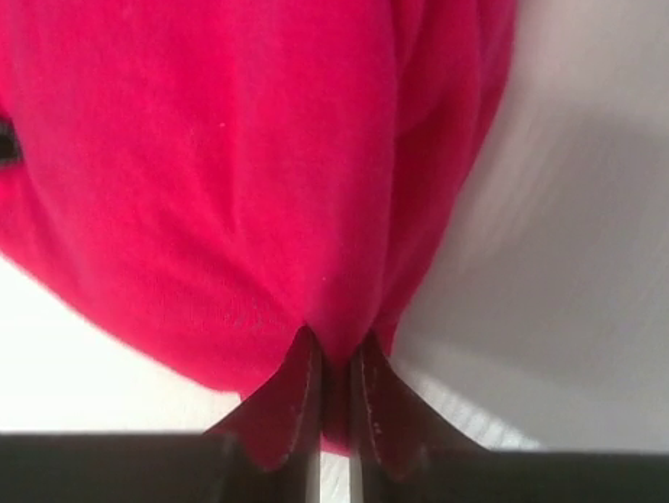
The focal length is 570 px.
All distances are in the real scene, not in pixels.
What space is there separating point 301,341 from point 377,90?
57mm

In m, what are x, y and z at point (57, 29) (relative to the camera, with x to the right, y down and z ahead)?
(-0.084, -0.067, 0.174)

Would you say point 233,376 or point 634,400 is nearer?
point 634,400

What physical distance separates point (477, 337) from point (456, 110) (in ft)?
0.188

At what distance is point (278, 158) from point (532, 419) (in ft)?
0.295

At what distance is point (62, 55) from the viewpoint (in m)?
0.176

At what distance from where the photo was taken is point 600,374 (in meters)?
0.129

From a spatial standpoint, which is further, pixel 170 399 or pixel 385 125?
pixel 170 399

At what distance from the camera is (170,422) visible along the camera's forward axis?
0.720 ft

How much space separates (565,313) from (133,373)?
0.168 meters

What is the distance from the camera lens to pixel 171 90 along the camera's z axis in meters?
0.159

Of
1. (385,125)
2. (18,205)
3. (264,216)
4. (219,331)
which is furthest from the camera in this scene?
(18,205)

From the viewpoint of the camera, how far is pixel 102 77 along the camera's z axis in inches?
6.69

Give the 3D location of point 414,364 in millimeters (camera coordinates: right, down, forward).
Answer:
(22, 31, 156)

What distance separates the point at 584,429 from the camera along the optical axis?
0.438ft

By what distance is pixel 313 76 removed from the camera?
0.393ft

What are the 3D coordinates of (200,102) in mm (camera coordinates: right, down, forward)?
(-36, -40, 154)

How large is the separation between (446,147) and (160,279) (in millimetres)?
98

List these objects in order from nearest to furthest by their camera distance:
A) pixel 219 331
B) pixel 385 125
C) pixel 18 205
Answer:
pixel 385 125, pixel 219 331, pixel 18 205

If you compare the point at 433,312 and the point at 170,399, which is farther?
the point at 170,399

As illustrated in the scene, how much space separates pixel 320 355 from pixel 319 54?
0.063 metres

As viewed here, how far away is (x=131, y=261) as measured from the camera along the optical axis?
18.0 cm

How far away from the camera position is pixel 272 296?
15.2 centimetres
